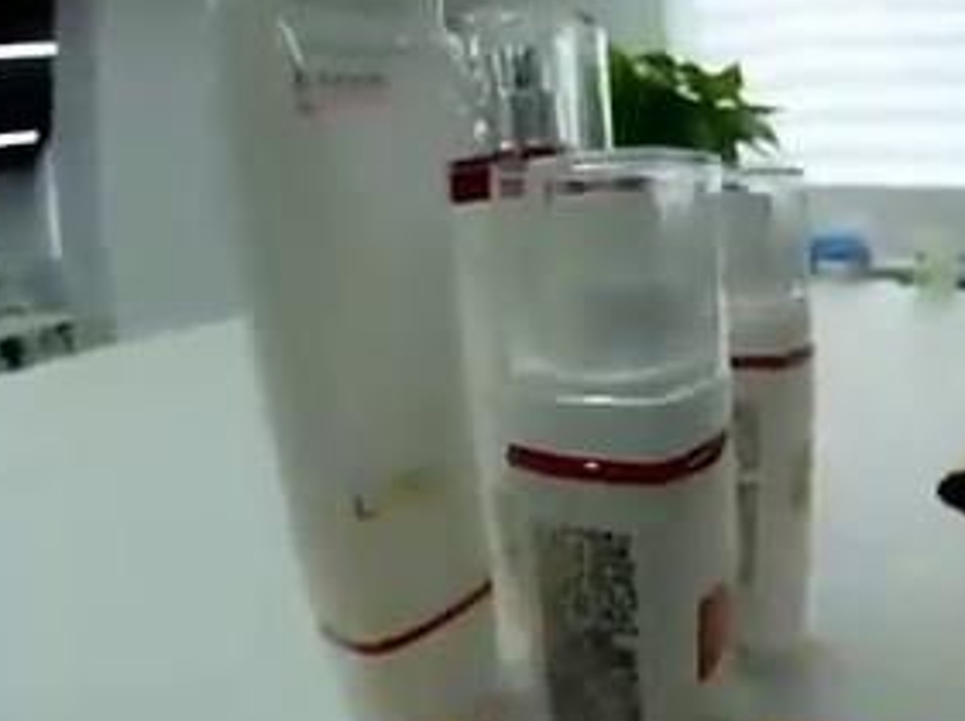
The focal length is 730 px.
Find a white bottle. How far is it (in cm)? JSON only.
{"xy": [619, 389], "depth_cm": 9.1}
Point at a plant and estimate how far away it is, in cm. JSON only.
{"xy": [667, 101], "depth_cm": 90.0}
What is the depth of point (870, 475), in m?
0.303
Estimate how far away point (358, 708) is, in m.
0.149
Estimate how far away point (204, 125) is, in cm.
239.5
